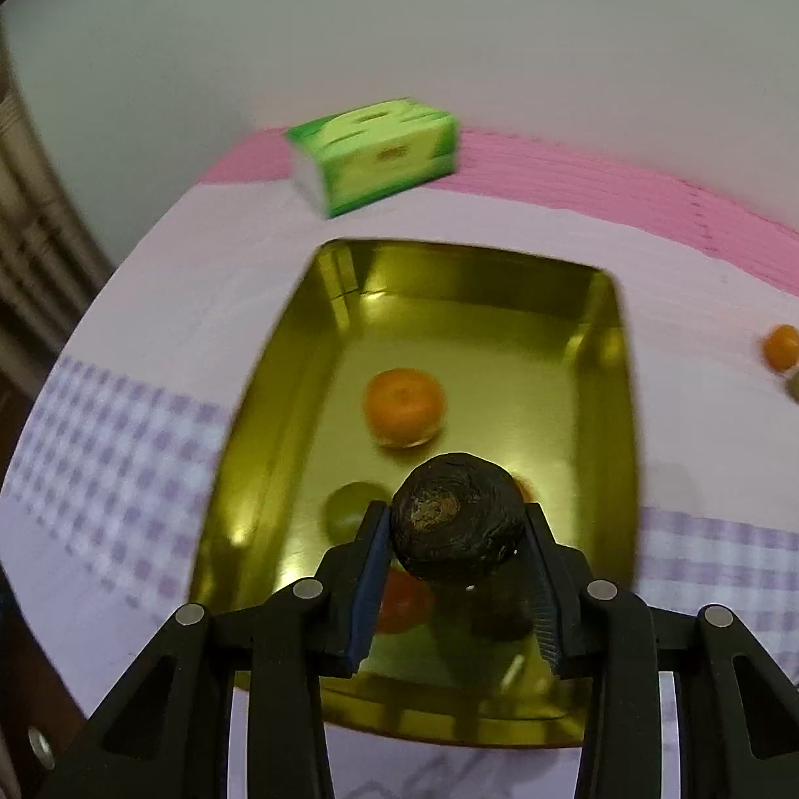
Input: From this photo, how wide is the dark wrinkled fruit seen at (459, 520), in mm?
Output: 37 mm.
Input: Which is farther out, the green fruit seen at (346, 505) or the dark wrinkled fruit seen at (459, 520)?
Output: The green fruit.
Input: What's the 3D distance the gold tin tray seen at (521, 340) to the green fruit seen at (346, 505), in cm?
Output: 14.2 cm.
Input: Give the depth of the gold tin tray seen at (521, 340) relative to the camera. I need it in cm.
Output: 24.0 cm.
